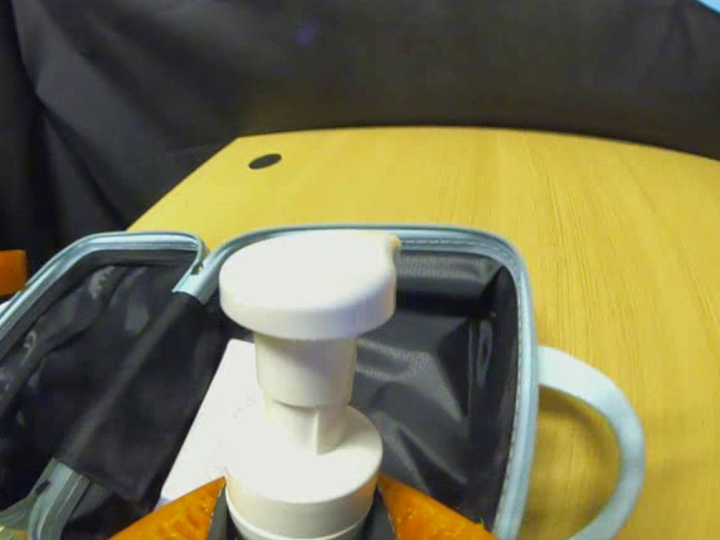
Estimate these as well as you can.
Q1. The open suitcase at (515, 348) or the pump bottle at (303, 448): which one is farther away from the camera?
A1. The open suitcase.

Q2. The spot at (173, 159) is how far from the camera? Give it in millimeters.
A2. 746 millimeters.

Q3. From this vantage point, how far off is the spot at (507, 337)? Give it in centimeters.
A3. 23 centimeters.

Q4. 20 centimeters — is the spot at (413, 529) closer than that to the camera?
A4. Yes.

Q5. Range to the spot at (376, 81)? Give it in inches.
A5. 22 inches.

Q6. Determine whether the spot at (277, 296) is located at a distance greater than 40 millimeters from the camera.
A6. Yes.

